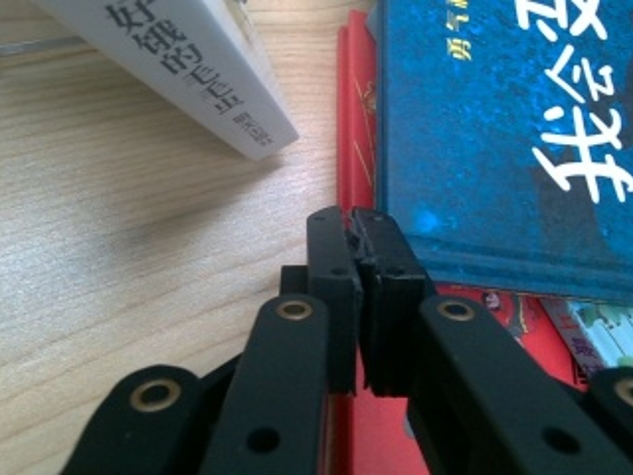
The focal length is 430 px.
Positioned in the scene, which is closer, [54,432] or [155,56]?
[155,56]

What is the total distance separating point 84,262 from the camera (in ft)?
0.359

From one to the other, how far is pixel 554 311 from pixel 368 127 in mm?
77

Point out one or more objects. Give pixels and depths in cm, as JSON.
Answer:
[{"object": "red book", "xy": [351, 119], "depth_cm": 13.0}]

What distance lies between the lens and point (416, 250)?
101mm

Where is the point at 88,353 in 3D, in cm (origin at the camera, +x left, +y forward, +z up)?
(5.7, 10.5, -2.9)

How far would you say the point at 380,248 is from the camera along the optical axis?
0.280 ft

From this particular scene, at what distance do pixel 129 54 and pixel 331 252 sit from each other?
48 mm

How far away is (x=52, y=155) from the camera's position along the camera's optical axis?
114mm

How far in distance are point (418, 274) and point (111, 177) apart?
0.288ft

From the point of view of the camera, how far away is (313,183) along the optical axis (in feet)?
0.435

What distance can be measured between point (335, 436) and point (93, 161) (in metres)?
0.098

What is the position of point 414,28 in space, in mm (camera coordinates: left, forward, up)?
(-27, 120, 58)

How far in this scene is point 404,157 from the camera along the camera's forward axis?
0.106 metres

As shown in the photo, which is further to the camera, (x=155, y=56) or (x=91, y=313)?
(x=91, y=313)

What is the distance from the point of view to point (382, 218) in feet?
0.324

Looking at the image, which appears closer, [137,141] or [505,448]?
[505,448]

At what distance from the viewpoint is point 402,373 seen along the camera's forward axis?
0.080 metres
